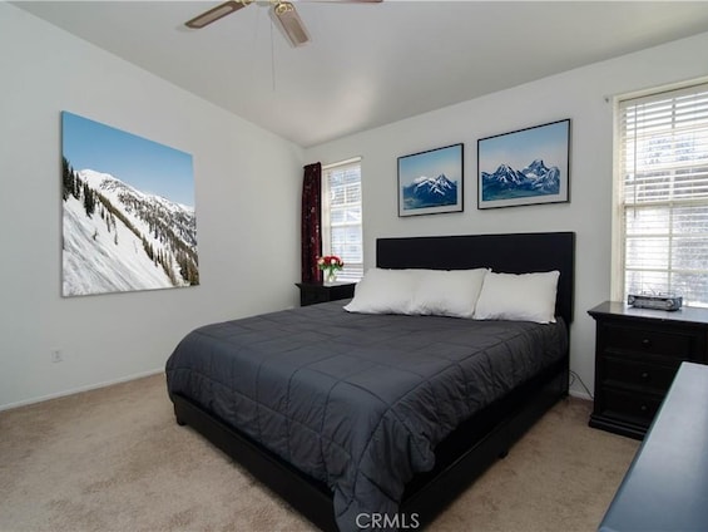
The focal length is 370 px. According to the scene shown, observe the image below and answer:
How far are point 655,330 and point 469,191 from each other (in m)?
1.85

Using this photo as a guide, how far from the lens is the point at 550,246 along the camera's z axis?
3.01 m

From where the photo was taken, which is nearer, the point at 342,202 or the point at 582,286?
the point at 582,286

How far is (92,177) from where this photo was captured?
3.13 m

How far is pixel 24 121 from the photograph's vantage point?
2787 millimetres

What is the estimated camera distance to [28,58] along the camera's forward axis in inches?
110

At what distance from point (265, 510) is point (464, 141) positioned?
10.8 feet

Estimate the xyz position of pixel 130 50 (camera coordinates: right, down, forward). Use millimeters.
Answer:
(-1923, -1851, 3184)

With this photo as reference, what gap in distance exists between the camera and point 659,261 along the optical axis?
272 centimetres

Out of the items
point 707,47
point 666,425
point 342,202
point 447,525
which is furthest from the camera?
point 342,202

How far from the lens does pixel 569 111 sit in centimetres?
296

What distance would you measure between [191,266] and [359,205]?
205cm

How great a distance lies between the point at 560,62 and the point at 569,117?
0.41 metres

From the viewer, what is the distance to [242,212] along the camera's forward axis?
4356 mm

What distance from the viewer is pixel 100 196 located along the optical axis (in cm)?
318

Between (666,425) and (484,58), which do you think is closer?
(666,425)

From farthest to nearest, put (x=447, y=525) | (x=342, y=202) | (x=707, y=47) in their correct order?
(x=342, y=202) → (x=707, y=47) → (x=447, y=525)

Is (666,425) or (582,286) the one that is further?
(582,286)

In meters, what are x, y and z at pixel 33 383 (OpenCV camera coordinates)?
(-2.50, 0.91, 2.87)

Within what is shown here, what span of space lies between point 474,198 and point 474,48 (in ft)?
4.13

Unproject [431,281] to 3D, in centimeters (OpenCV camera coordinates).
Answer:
(64, 13, 307)

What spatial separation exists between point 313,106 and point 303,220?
154 centimetres

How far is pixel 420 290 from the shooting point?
306cm
